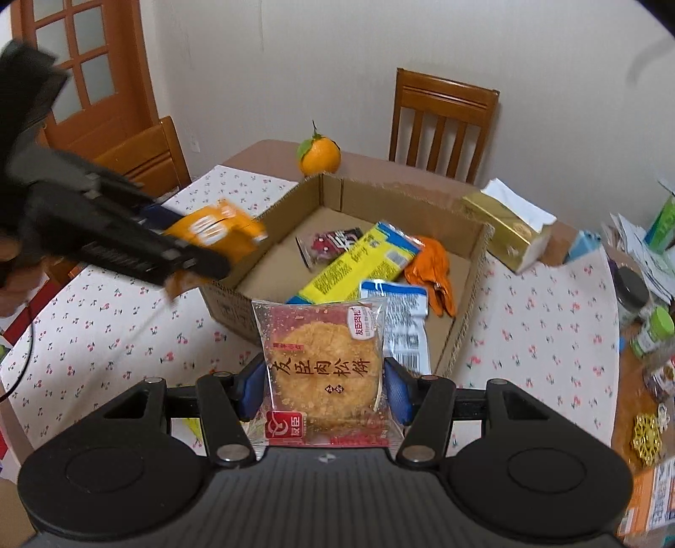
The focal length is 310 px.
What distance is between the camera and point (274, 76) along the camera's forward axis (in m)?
1.207

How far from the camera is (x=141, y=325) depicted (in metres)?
0.342

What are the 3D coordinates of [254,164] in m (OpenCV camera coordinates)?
(-0.154, -0.264, 0.618)

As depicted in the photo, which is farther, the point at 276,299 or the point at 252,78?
the point at 252,78

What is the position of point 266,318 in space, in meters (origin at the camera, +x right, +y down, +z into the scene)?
(-0.028, 0.014, 0.143)

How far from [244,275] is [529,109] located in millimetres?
1150

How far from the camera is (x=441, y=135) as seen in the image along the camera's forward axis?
103.6cm

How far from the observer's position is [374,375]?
12.8 centimetres

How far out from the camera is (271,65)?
1172 mm

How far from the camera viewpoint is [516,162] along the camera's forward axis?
0.997 meters

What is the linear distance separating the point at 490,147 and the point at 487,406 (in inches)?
49.44

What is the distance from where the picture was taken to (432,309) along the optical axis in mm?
334

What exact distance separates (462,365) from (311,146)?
0.434 metres

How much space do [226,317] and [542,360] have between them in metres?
0.368

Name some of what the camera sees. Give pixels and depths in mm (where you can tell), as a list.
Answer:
- cardboard box [464, 333]
- tabletop [527, 337]: 327 mm
- meat-floss cake [323, 371]: 129 mm

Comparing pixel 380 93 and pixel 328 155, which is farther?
pixel 380 93

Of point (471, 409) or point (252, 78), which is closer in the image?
point (471, 409)

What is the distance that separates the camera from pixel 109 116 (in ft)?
4.452
